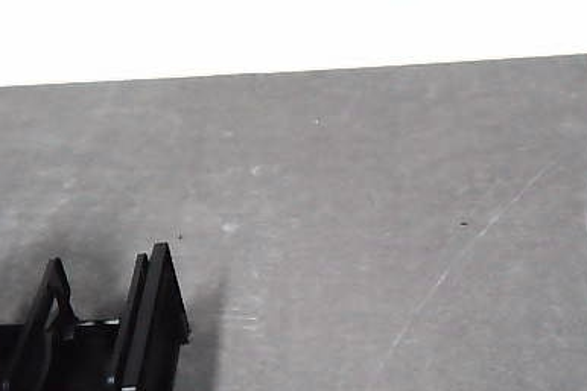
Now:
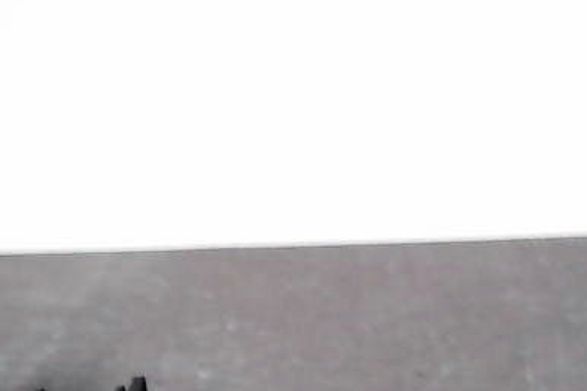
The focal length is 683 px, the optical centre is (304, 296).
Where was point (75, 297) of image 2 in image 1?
[82, 138]
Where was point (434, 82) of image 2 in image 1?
out of view
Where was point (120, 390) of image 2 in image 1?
[142, 258]
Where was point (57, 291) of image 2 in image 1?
[62, 131]
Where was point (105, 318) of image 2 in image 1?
[118, 163]
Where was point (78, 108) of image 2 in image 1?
out of view
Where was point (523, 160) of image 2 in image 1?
out of view
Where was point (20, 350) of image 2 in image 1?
[30, 202]
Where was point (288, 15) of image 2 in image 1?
out of view
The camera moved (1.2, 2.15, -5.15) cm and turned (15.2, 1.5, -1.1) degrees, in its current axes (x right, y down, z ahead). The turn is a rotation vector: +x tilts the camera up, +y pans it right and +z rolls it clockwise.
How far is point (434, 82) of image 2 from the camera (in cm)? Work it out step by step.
Same point in image 1: out of view, so can't triangulate
Depth by eye ≈ 76.8 cm
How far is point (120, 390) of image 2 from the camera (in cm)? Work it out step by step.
Same point in image 1: (142, 258)
Lens distortion: small
Corrected for the turn = (142, 258) rotated by (-15.2, -1.5, 1.1) degrees = (118, 438)
Parallax in y = 438 - 390 = 48 px
Pixels from centre = 438 - 296 = 142 px
Depth = (focal length * move down - pixels from centre * move ahead) / parallax = (683 * 2.15 - 142 * (-5.15)) / 48 = (1468.45 - (-731.3)) / 48 = 2199.75 / 48 = 45.8 cm
